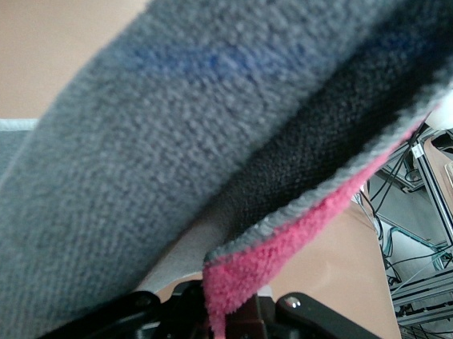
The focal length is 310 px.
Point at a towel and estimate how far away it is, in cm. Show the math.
Pixel: (227, 131)
Opposite edges: (121, 34), (326, 221)
Span in the image = √((326 - 121)² + (221 - 34)²) = 277 px
True span ≈ 6.5 cm
Distance from the camera = focal length × true span / span in the image = 310 × 6.5 / 277 = 7.3 cm
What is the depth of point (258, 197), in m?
0.087
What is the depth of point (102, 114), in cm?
6.5
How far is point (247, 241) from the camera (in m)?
0.084
